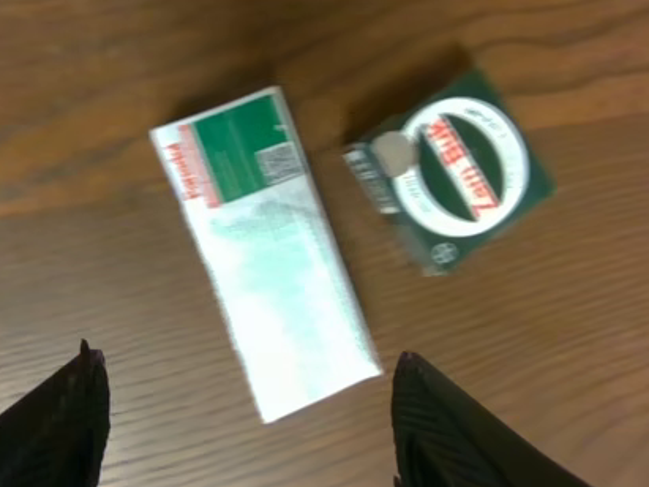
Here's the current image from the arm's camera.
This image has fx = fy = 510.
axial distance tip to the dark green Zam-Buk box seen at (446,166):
12.0 centimetres
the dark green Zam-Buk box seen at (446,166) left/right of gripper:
Right
